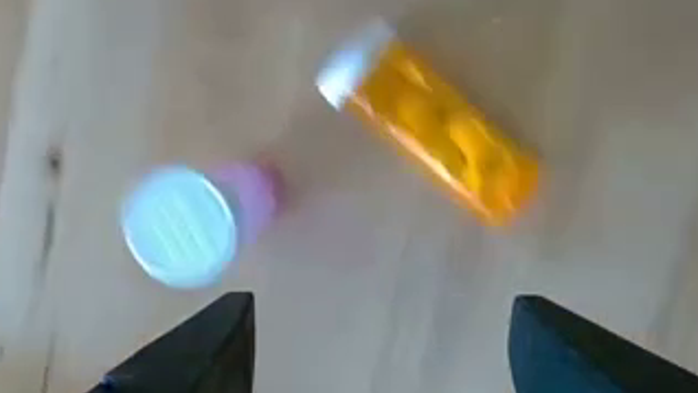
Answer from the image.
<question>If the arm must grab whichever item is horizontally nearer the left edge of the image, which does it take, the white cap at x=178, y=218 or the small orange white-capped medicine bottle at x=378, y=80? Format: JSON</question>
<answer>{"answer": "the white cap"}</answer>
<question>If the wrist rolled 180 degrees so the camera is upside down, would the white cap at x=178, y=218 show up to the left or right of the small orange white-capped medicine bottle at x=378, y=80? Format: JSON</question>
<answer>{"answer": "right"}</answer>
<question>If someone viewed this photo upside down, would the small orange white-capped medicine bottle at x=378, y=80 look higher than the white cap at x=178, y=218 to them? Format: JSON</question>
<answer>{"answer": "no"}</answer>
